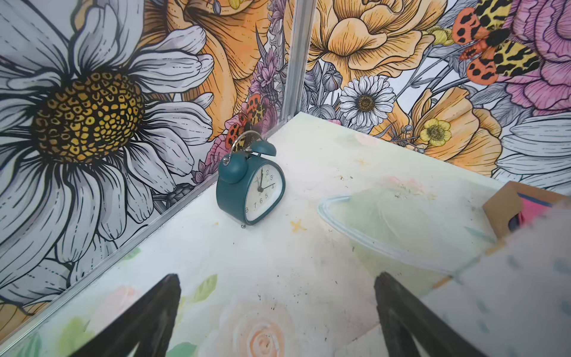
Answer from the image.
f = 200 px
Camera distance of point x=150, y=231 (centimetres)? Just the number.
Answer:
26.2
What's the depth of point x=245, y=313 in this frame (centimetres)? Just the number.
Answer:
19.8
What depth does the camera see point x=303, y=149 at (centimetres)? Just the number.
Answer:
42.9
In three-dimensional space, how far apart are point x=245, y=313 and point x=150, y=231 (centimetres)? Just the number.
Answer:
16.1
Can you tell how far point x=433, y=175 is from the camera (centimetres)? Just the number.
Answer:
40.8
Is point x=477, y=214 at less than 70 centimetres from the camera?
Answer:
yes
